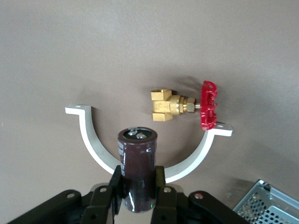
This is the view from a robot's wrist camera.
### Which of these two is further from the camera: the electrolytic capacitor at 137,168, the surface at 270,61? Return JSON.
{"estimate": "surface at 270,61"}

### farther from camera: the surface at 61,116 than the surface at 250,42? Return JSON.
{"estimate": true}

### The red handwheel at 208,106 is how far from the camera? Measure in mm. Return JSON.
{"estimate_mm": 171}

### please estimate depth for the surface at 92,27
Measure in mm. Return JSON.
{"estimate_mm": 213}

### is the surface at 278,187 more distant from the lens than the surface at 148,174
Return JSON.
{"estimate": true}

### what depth is the surface at 70,102 at
Measure in mm. Return JSON.
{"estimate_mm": 244}

